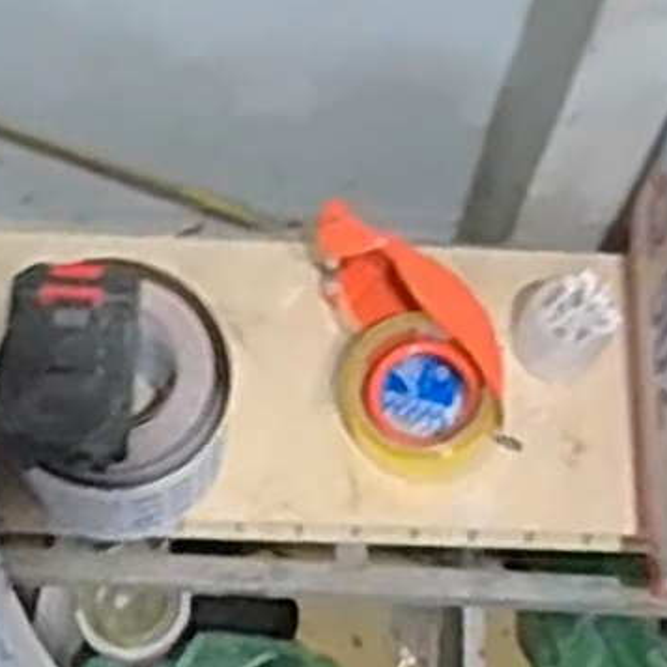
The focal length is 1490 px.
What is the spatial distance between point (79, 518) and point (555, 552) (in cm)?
31.6

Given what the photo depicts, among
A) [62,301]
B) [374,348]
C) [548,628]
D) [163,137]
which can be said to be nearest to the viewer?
[62,301]

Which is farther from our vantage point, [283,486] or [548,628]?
[548,628]

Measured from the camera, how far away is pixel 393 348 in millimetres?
949

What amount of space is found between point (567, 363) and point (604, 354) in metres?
0.033

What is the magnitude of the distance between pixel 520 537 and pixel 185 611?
428 millimetres

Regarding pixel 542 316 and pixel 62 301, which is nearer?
pixel 62 301

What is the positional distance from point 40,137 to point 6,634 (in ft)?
1.401

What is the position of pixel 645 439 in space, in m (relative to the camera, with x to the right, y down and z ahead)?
(0.198, 0.067, 0.962)

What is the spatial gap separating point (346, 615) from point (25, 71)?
23.73 inches

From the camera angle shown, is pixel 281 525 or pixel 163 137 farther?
pixel 163 137

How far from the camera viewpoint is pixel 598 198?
1054 millimetres

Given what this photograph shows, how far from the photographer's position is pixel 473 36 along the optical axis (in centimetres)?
107.5

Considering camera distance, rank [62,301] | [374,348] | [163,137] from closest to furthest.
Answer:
[62,301]
[374,348]
[163,137]

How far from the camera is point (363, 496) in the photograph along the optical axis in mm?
950

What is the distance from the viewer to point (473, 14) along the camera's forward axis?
105.4cm

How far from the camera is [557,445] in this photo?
990 mm

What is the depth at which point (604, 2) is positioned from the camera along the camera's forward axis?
85.3 cm

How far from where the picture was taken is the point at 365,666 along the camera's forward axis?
4.609ft

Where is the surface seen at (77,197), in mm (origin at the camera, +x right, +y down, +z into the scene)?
(-217, -115, 1248)

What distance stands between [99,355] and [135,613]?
1.775 ft

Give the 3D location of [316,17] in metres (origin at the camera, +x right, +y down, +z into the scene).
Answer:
(-0.012, -0.226, 1.054)

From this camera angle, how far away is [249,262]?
1.018 meters
